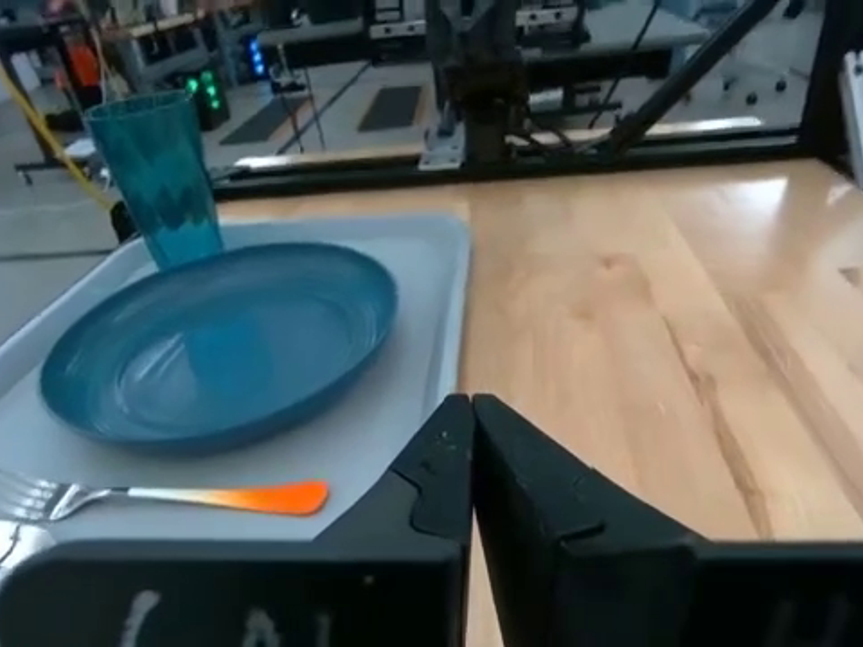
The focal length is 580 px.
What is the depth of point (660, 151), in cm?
65.6
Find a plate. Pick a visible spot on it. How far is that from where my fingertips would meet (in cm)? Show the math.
Where the fingertips would meet: pixel (474, 431), depth ≈ 11.0 cm
Plate: pixel (232, 342), depth ≈ 45.0 cm
Forward = object depth - fingertip depth = 45.0 - 11.0 = 34.0 cm
Right of the fingertips ≈ -15.5 cm
Down from the fingertips ≈ -0.9 cm
Total distance = √(forward² + right² + down²) = √(34.0² + (-15.5)² + (-0.9)²) = 37.4 cm
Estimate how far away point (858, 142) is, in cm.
56.5
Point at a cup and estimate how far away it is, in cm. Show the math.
Pixel: (141, 126)
Edges: (121, 190), (204, 167)
Size in pixels = √((204 - 121)² + (190 - 167)²) = 86 px
Actual size ≈ 7.2 cm
Distance from the camera = focal length · actual size / size in pixels = 580 · 7.2 / 86 = 48.6 cm
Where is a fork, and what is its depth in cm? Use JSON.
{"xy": [38, 500], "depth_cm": 32.8}
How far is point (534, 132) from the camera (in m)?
0.706
